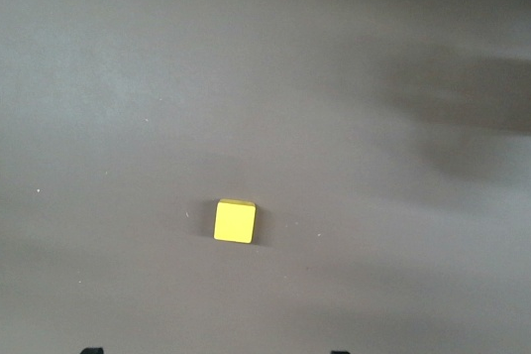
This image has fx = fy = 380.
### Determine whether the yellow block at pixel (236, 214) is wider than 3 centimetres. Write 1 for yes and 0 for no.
1

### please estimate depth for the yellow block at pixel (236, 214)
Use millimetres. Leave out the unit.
509

